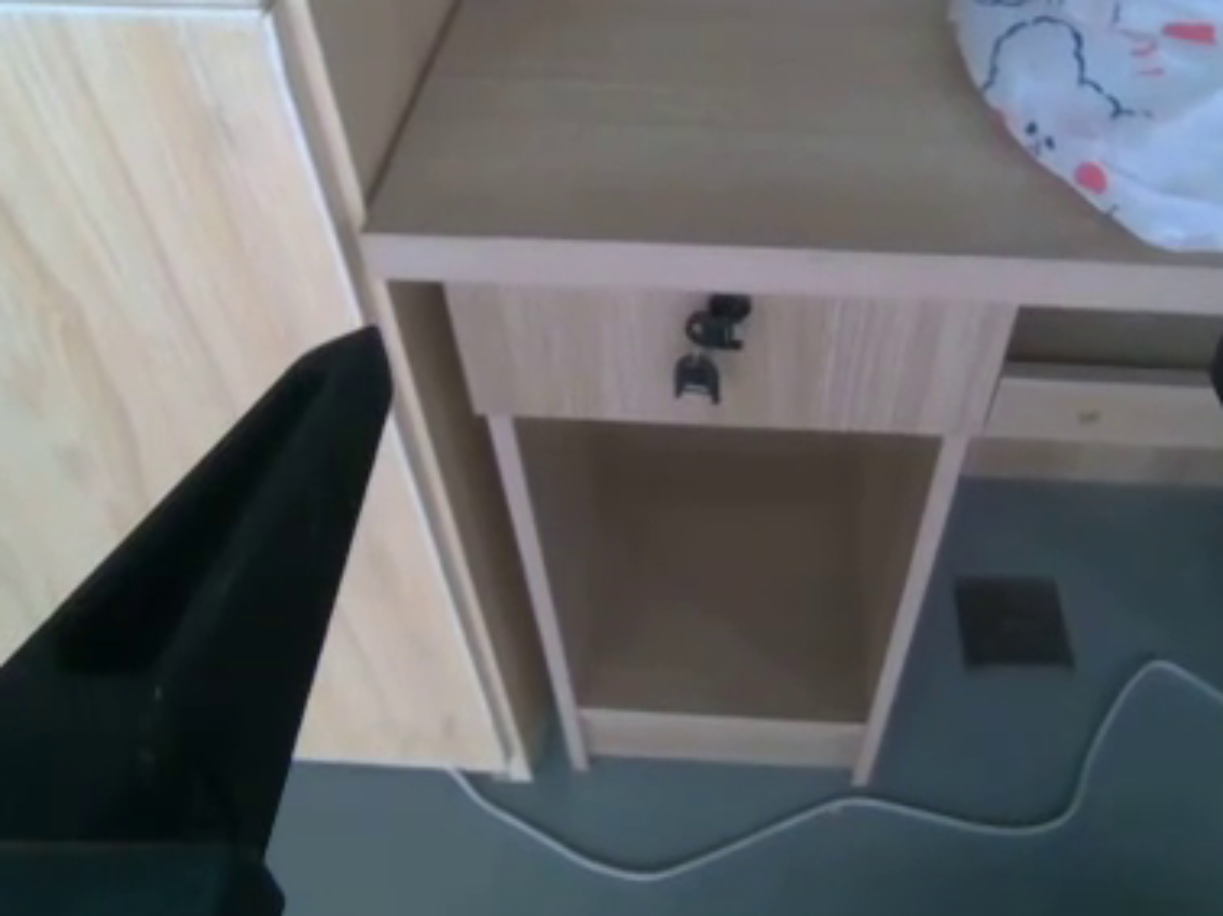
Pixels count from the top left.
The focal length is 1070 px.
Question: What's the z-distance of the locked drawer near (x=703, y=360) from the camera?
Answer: ~52.9 cm.

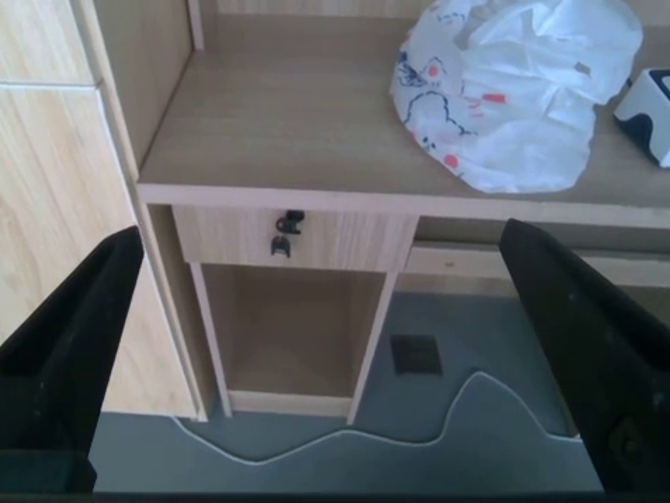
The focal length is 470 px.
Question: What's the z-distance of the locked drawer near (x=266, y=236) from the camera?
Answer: ~54.0 cm.

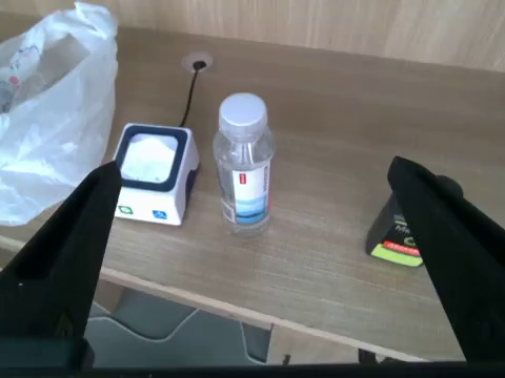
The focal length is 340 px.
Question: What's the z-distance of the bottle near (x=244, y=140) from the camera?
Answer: ~28.7 cm.

